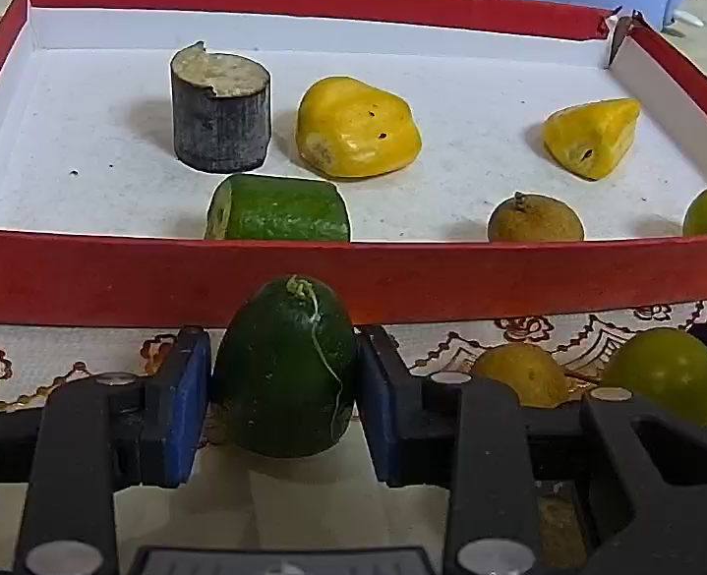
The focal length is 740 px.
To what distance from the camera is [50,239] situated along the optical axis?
0.17 m

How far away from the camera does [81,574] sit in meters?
0.06

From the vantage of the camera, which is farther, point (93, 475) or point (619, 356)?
point (619, 356)

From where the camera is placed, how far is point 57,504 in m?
0.07

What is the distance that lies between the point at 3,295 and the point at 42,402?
0.098 ft

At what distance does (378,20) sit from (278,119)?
91 mm

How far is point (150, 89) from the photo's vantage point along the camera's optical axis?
0.29 metres

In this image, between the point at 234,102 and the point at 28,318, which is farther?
the point at 234,102

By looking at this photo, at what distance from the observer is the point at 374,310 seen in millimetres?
205

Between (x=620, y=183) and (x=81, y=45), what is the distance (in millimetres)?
249

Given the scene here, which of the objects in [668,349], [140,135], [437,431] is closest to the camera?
[437,431]

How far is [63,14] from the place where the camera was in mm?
298

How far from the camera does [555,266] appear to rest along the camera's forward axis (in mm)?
208

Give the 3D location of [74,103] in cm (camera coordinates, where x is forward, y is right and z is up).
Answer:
(27.3, -11.2, 7.2)

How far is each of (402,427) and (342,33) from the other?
271 mm

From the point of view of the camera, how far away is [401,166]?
0.879ft

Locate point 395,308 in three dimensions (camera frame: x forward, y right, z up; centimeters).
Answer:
(20.6, 1.2, -0.6)

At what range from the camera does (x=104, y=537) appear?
0.07 meters

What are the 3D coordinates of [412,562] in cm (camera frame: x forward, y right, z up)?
(6.6, 0.6, -2.6)

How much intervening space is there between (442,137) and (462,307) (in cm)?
11.1

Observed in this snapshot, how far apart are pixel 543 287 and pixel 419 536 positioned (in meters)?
0.09

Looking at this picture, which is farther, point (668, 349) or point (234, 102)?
point (234, 102)

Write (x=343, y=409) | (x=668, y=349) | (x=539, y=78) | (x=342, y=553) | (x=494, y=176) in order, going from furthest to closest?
(x=539, y=78) > (x=494, y=176) > (x=668, y=349) > (x=343, y=409) > (x=342, y=553)
